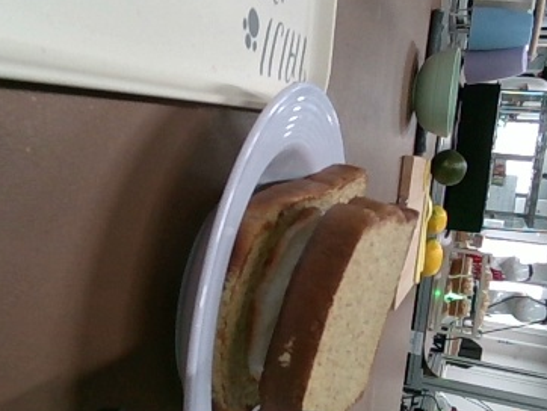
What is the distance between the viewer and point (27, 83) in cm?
15.1

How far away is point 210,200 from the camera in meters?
0.261

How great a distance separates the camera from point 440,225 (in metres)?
1.204

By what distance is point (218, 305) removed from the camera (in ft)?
0.729

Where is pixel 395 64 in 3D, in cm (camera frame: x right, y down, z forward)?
(14.0, -16.3, 69.5)

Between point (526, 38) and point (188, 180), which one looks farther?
point (526, 38)

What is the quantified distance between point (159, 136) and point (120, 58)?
0.122ft

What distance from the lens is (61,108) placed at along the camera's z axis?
0.536 ft

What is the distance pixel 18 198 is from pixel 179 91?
0.084 metres

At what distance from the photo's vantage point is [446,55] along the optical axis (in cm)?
85.6

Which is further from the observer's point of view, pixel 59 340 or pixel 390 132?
pixel 390 132

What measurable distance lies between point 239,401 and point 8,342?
132 millimetres

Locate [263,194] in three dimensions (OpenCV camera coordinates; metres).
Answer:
(-0.005, -0.005, 0.265)

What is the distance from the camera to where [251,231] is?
237 millimetres

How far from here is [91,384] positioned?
0.189 metres

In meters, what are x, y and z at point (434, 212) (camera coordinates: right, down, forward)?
(0.320, 0.015, 1.188)

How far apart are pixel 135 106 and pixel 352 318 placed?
124mm

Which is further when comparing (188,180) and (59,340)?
(188,180)

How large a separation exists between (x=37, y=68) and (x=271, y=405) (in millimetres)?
145

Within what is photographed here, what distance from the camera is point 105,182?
0.186 meters

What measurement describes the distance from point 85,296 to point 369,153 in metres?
0.463

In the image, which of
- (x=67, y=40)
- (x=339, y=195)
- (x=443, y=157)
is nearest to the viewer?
(x=67, y=40)

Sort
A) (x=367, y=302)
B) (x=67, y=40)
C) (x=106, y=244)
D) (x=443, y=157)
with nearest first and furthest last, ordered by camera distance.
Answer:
(x=67, y=40) → (x=106, y=244) → (x=367, y=302) → (x=443, y=157)
